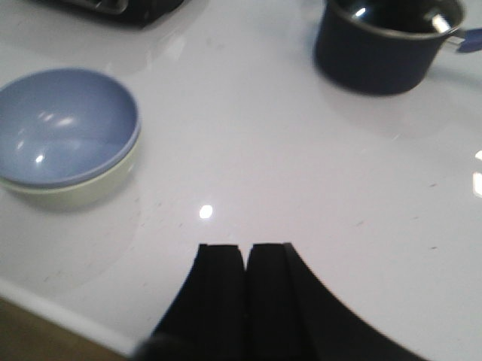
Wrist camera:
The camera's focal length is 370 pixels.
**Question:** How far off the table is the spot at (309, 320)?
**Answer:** Measured up from the table, the spot at (309, 320) is at 231 mm.

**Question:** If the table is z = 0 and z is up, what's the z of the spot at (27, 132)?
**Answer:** Measured up from the table, the spot at (27, 132) is at 40 mm.

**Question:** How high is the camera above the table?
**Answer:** The camera is 308 mm above the table.

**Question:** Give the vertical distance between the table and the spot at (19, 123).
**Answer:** The spot at (19, 123) is 50 mm above the table.

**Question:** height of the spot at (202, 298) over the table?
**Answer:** The spot at (202, 298) is 223 mm above the table.

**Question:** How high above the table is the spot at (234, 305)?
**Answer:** Measured up from the table, the spot at (234, 305) is at 224 mm.

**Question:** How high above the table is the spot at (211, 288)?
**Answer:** Measured up from the table, the spot at (211, 288) is at 221 mm.

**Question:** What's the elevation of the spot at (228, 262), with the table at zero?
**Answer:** Relative to the table, the height of the spot at (228, 262) is 215 mm.

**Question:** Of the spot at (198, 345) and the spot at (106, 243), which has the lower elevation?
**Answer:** Of the spot at (198, 345) and the spot at (106, 243), the spot at (106, 243) is lower.

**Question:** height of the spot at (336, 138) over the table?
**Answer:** The spot at (336, 138) is 0 mm above the table.

